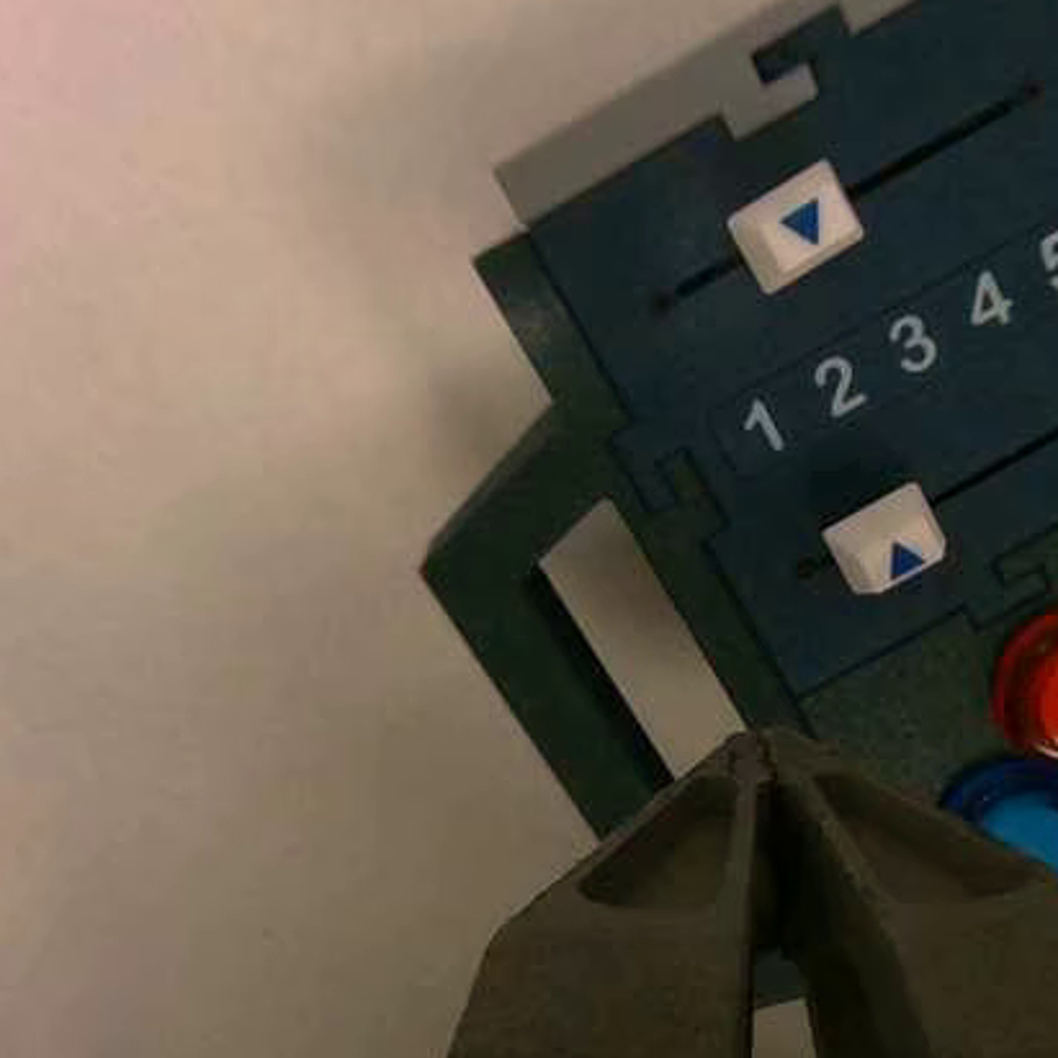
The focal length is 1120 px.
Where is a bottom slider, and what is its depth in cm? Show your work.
Pixel: (884, 541)
Edges: (839, 570), (935, 515)
Apparent size = sqrt((935 - 839)**2 + (570 - 515)**2) = 111 px
Physical size ~ 1.9 cm
Distance from the camera = focal length * physical size / apparent size = 1120 * 1.9 / 111 = 19.2 cm
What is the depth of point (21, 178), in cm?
25.2
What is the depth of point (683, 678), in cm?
30.7
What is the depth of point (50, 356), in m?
0.26
